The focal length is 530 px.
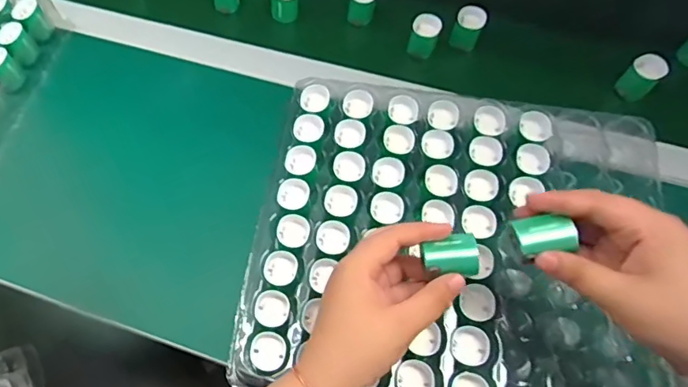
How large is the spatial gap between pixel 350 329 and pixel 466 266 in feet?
0.31

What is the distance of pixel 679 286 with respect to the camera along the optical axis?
340 mm

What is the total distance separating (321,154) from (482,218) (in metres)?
0.15

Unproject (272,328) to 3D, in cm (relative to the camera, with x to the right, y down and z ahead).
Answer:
(-5.9, 11.1, 42.3)

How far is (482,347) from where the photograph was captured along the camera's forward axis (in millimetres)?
437

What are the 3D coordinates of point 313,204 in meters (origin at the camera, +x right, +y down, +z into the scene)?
(-0.029, 0.010, 0.475)

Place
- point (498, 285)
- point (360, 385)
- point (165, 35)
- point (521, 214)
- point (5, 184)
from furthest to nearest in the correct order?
point (165, 35), point (5, 184), point (498, 285), point (521, 214), point (360, 385)

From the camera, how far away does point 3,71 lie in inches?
20.56

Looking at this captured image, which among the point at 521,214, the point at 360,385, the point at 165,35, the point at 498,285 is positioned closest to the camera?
the point at 360,385

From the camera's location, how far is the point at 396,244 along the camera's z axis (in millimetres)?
375

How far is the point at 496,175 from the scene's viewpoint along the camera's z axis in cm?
50.1

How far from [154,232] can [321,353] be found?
1.140 feet

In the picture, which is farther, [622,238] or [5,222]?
[5,222]

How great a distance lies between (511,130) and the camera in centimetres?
52.6

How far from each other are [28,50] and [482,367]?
1.817 ft

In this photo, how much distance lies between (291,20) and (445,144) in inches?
9.98

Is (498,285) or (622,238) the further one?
(498,285)

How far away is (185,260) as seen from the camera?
63.0 cm

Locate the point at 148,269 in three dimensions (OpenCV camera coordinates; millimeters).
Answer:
(-241, 94, 619)

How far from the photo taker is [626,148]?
0.56 metres

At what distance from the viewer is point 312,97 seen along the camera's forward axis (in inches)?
21.17

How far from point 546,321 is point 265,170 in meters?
0.32

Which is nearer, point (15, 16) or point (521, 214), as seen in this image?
point (521, 214)
